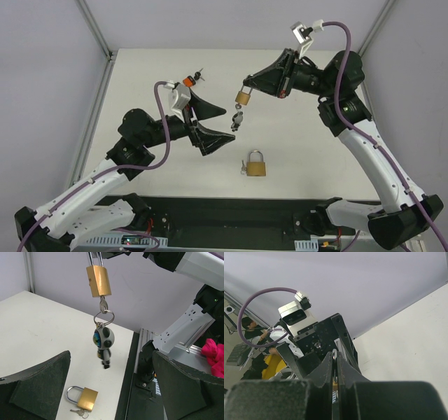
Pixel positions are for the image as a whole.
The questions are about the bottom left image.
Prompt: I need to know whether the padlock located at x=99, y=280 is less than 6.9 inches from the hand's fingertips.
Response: yep

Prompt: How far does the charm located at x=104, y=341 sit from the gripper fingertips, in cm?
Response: I'd put it at 1.6 centimetres.

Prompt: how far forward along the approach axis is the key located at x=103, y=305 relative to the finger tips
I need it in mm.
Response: About 29 millimetres, forward only.

